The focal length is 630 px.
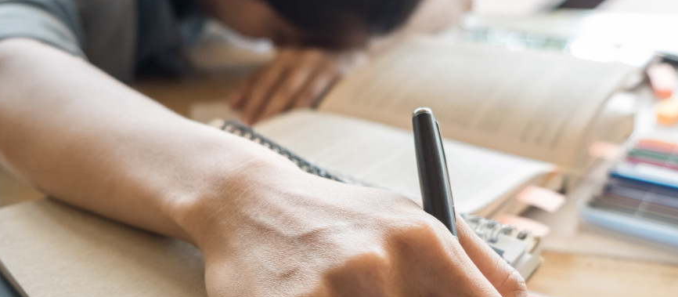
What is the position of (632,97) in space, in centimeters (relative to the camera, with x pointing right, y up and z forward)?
(31, 5, 64)

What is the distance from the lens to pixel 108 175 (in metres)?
0.40

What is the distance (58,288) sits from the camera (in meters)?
0.33

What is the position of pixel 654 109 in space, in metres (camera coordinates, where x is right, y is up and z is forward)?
(0.35, 0.04, 0.67)

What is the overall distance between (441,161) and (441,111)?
11.9 inches

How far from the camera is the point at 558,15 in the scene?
111 centimetres

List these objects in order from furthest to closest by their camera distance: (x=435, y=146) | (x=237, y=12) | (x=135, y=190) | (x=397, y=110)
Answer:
(x=237, y=12)
(x=397, y=110)
(x=135, y=190)
(x=435, y=146)

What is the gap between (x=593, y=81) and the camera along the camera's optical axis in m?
0.59

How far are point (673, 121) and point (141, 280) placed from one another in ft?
1.81

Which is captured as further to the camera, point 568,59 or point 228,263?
point 568,59

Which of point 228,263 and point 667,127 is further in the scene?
point 667,127

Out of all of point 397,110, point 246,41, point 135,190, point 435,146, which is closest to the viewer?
point 435,146

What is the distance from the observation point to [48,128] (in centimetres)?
45

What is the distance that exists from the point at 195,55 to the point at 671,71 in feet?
2.28

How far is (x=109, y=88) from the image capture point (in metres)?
0.48

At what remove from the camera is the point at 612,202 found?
0.44 metres

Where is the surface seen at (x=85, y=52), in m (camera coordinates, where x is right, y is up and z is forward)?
(-0.29, 0.11, 0.76)

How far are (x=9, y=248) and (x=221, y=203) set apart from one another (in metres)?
0.13

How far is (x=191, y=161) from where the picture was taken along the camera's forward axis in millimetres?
375

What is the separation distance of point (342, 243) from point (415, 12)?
0.67 m

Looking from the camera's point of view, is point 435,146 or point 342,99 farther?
point 342,99

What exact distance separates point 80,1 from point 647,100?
65 cm

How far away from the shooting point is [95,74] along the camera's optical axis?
19.9 inches
